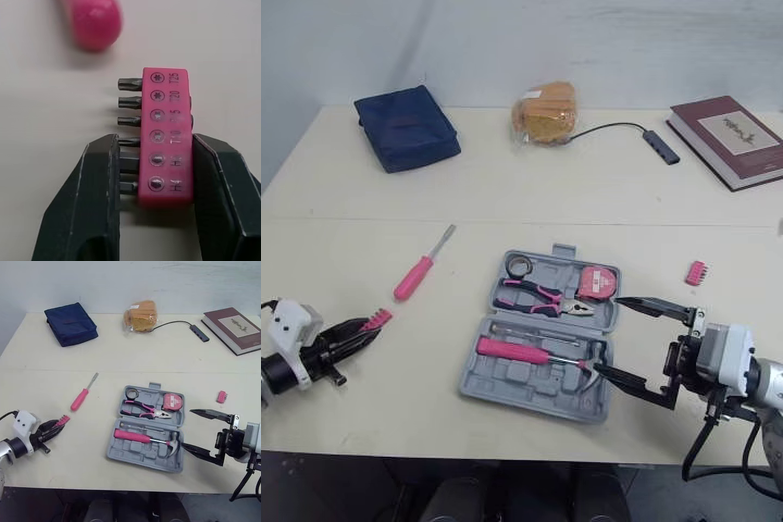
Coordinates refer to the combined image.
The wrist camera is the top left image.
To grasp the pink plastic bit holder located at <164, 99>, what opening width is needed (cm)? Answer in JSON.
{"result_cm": 1.6}
